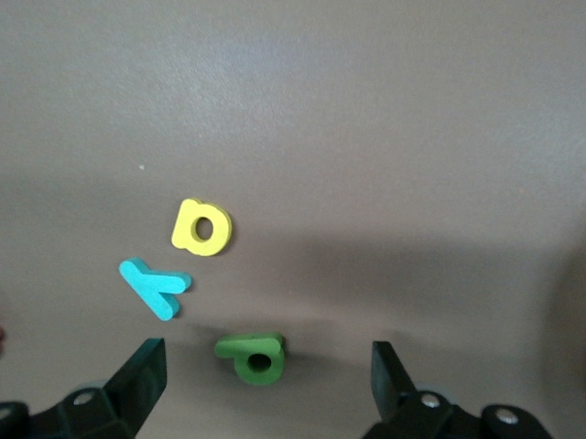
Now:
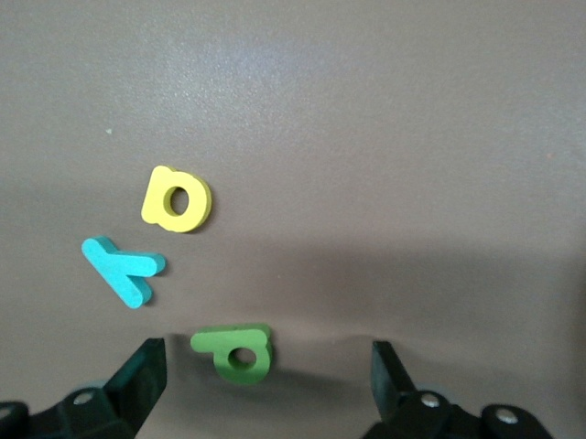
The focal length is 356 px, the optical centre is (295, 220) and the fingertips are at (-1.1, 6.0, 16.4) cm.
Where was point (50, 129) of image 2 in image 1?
[89, 164]
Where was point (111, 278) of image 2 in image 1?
[145, 295]
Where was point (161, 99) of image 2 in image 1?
[185, 135]
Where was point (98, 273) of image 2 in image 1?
[133, 290]
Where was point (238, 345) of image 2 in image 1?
[255, 351]
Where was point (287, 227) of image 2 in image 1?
[297, 249]
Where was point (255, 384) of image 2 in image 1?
[270, 384]
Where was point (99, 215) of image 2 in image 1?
[133, 239]
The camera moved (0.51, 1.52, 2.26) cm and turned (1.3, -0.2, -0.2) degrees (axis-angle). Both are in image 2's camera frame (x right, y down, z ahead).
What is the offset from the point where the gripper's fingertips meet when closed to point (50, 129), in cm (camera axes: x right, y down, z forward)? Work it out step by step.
In image 1: (89, 164)
Lens distortion: small
With the camera's turn undone = (89, 164) rotated by (-1.3, 0.2, 0.2) degrees = (92, 172)
Disparity in y = 172 - 129 = 43 px
Pixels from centre = 172 - 220 = -48 px
Depth = (focal length × move down - pixels from centre × move ahead) / disparity = (356 × 1.52 - (-48) × 2.26) / 43 = (541.12 - (-108.48)) / 43 = 649.6 / 43 = 15.1 cm
Right of the camera = (x - centre x) × depth / focal length = (50 - 295) × 15.1 / 356 = -10.4 cm
Down from the camera = (y - centre y) × depth / focal length = (129 - 220) × 15.1 / 356 = -3.9 cm
From the fingertips = (right, down, depth) - fingertips = (-10.4, -3.9, 15.1) - (-1.1, 6.0, 16.4) = (-9.3, -9.9, -1.3) cm
Is that point where the fingertips would close? no
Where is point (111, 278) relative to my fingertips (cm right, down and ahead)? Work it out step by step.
In image 1: (145, 295)
Lens distortion: small
With the camera's turn undone = (145, 295) rotated by (-1.3, 0.2, 0.2) degrees = (145, 303)
Disparity in x = 145 - 111 = 34 px
Pixels from centre = 145 - 295 = -150 px
Depth = (focal length × move right - pixels from centre × move ahead) / disparity = (356 × 0.51 - (-150) × 2.26) / 34 = (181.56 - (-339)) / 34 = 520.56 / 34 = 15.3 cm
Right of the camera = (x - centre x) × depth / focal length = (111 - 295) × 15.3 / 356 = -7.9 cm
Down from the camera = (y - centre y) × depth / focal length = (278 - 220) × 15.3 / 356 = 2.5 cm
From the fingertips = (right, down, depth) - fingertips = (-7.9, 2.5, 15.3) - (-1.1, 6.0, 16.4) = (-6.8, -3.5, -1.1) cm
Is that point where the fingertips would close? no
